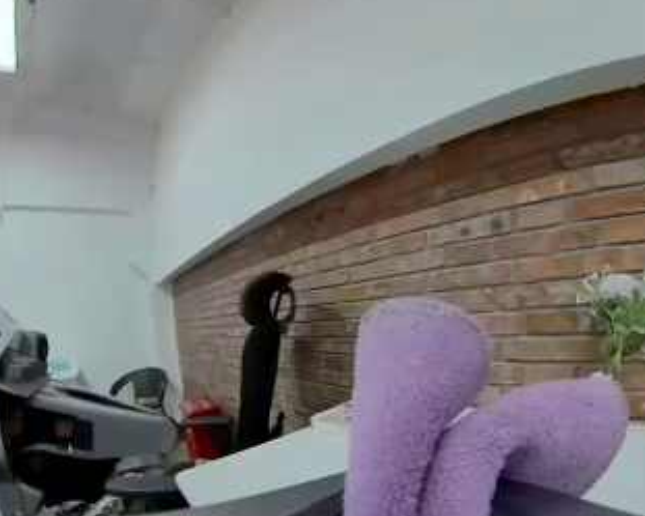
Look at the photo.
Of the point at (444, 382) and the point at (604, 347), the one farther from the camera is the point at (604, 347).
Measured from the camera, the closer of the point at (617, 181) and the point at (214, 318) is the point at (617, 181).
The depth of the point at (633, 388) is 37 cm.
The camera is separated from the point at (158, 177) by 313 cm.
The estimated depth of the point at (237, 67) from the camera is 168 cm.
